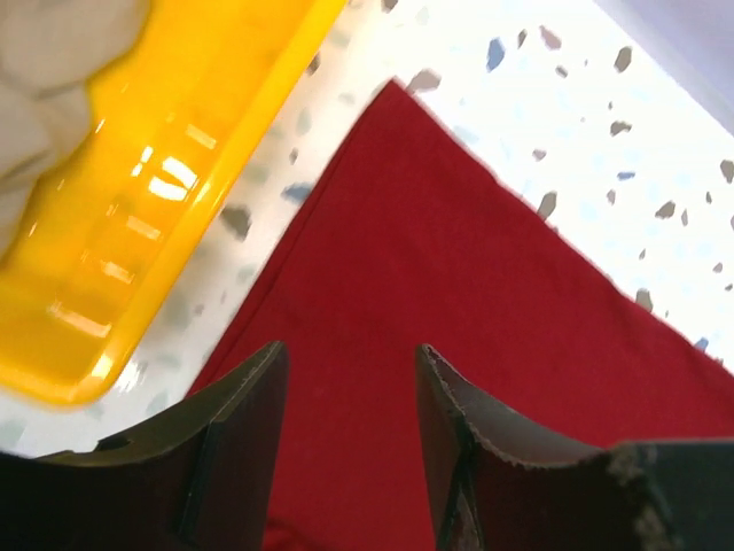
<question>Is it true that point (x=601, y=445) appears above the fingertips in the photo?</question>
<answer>No</answer>
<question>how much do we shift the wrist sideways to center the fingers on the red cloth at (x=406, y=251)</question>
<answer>Right 29 mm</answer>
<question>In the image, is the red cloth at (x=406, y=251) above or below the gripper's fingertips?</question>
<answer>Above</answer>
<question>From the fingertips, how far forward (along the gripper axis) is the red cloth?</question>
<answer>114 mm</answer>
